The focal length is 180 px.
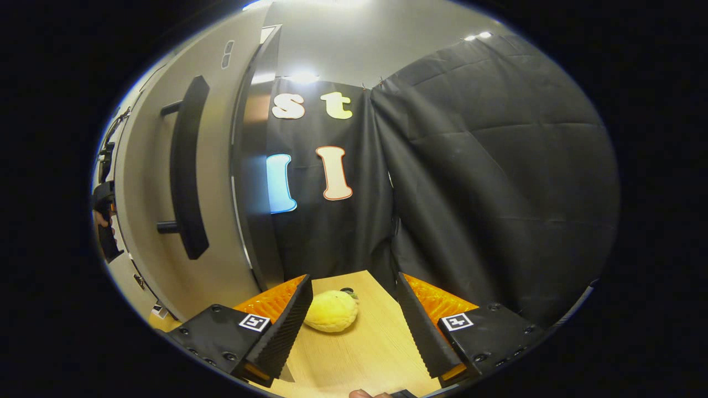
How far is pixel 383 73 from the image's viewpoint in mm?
1007

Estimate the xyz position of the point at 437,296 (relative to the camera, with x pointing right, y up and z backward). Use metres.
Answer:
(0.056, -0.072, -0.095)

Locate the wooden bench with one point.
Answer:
(365, 354)

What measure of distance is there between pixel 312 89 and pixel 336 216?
93.7cm

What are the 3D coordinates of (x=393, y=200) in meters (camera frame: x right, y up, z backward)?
(0.220, 0.015, -1.001)

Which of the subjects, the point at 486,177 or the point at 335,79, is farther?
the point at 335,79

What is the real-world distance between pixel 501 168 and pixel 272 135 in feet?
3.266

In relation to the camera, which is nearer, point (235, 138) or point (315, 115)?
point (235, 138)

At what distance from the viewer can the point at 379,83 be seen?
106.0 cm

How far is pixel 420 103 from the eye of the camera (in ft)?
2.369

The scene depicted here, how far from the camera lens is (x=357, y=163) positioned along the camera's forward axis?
38.36 inches

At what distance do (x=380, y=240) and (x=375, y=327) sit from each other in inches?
23.37

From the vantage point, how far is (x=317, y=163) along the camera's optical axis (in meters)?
0.834

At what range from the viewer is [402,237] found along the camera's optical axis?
37.87 inches

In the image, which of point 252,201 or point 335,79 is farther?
point 335,79

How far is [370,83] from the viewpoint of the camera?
44.49 inches

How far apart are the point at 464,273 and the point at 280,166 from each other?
3.191 ft

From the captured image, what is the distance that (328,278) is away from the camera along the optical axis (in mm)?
795
